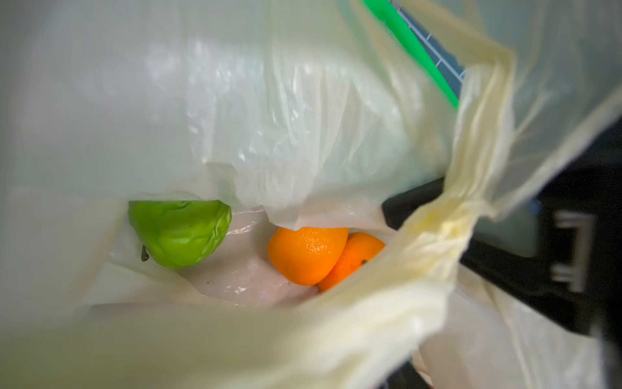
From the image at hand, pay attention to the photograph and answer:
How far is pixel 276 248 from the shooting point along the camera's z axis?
18.0cm

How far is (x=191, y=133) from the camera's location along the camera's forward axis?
6.7 centimetres

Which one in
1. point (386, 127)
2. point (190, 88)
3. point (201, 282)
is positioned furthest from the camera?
point (201, 282)

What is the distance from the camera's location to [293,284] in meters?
0.21

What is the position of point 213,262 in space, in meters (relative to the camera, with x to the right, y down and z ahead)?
(-0.080, 0.042, 0.194)

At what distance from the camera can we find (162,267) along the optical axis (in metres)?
0.18

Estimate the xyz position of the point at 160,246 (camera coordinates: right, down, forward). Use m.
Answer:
(-0.099, 0.022, 0.152)

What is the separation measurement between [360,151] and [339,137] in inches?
0.47

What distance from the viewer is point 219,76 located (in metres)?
0.06

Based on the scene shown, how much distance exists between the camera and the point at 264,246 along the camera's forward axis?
21.5 centimetres

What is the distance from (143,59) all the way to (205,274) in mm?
162

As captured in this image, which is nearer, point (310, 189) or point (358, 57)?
point (358, 57)

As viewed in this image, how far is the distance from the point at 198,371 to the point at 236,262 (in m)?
0.08

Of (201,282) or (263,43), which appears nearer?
(263,43)

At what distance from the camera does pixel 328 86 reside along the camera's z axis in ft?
0.24

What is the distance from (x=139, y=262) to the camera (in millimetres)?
171

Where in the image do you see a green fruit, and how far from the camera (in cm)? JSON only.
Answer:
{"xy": [180, 232], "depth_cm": 15.4}

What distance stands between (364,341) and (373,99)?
0.08 m
